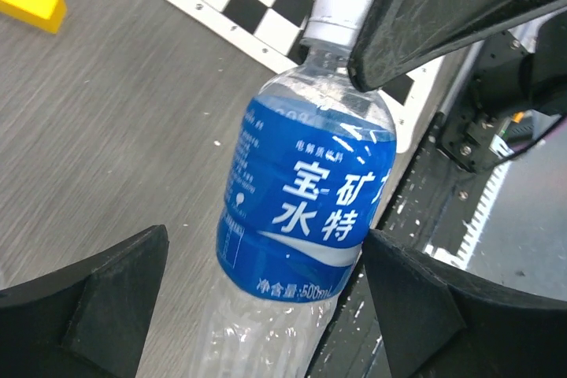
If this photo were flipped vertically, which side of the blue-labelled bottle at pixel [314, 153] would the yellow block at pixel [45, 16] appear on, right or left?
left
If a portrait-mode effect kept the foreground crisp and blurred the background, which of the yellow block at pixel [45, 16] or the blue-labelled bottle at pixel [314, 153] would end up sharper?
the blue-labelled bottle
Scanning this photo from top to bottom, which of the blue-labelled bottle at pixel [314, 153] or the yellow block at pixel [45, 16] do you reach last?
the blue-labelled bottle
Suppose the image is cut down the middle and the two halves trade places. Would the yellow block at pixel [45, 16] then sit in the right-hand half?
yes
